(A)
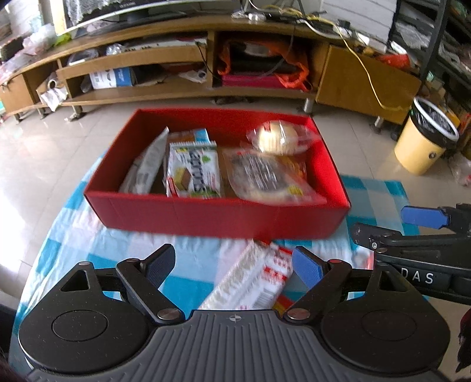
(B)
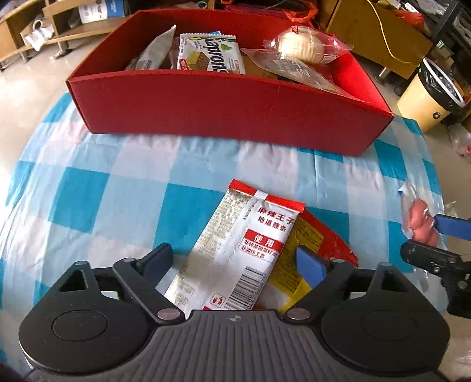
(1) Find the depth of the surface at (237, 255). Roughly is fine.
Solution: about 14 cm
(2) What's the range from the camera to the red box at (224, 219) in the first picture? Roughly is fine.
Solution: about 22 cm
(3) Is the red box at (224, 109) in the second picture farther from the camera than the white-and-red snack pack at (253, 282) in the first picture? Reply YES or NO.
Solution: NO
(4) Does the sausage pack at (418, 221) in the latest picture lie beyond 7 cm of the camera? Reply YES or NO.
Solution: YES
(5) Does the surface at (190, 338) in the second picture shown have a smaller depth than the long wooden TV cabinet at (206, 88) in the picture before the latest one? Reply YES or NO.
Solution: YES
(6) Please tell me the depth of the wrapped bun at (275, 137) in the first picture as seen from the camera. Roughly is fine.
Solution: about 28 cm
